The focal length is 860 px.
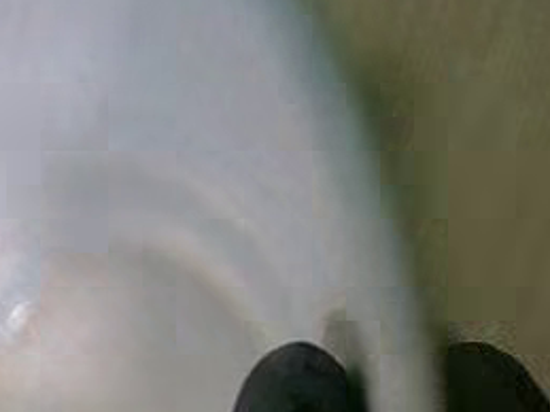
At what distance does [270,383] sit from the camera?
80 millimetres

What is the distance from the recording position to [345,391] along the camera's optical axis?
0.078m

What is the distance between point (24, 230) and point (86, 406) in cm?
3.1

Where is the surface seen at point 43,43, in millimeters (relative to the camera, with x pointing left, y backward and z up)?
(34, -130, 23)

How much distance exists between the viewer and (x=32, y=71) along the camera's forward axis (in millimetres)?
134

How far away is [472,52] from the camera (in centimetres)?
12.2

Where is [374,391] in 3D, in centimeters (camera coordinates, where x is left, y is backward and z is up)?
(-0.9, -7.9, -1.7)

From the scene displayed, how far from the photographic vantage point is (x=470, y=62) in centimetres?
12.1

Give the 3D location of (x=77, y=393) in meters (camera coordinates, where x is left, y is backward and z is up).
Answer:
(0.030, -0.131, -0.029)

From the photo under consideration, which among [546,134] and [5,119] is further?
[5,119]

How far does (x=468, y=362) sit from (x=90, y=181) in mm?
74

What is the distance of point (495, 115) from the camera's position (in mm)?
117

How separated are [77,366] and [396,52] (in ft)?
0.220

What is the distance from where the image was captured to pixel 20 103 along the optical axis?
137mm

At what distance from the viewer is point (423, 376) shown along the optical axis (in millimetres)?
77

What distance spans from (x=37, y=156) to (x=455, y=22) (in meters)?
0.067

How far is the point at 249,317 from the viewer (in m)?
0.114

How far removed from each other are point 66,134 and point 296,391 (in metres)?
0.072
